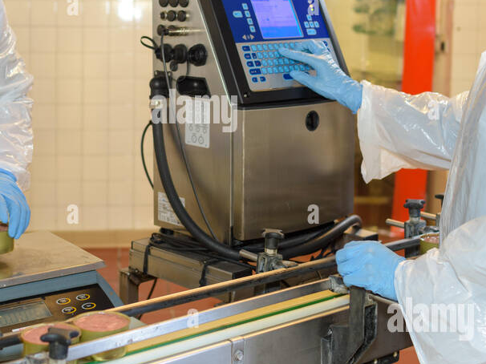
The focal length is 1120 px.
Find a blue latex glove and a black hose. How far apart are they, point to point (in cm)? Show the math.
Blue latex glove: at (325, 74), depth ≈ 189.0 cm
Black hose: at (176, 200), depth ≈ 191.6 cm
Offset across the image ≈ 32.9 cm
Depth offset = 191.6 - 189.0 = 2.6 cm
Straight-line distance = sqrt(offset across the image^2 + depth offset^2) = sqrt(32.9^2 + 2.6^2) = 33.0 cm
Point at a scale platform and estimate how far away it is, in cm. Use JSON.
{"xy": [10, 274], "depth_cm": 156.8}
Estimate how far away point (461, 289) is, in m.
1.382
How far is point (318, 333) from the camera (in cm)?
148.5
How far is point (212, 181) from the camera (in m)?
1.889
